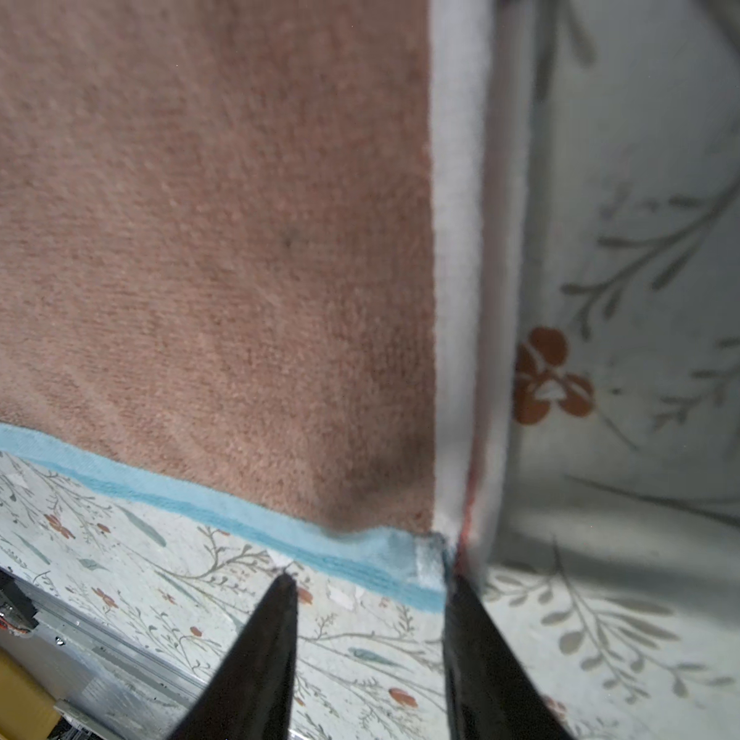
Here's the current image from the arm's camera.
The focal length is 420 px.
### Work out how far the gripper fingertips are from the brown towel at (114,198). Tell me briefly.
3.6 inches from the fingertips.

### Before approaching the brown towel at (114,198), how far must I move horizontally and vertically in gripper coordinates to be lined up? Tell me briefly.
It's 1.8 inches left and 3.1 inches up.

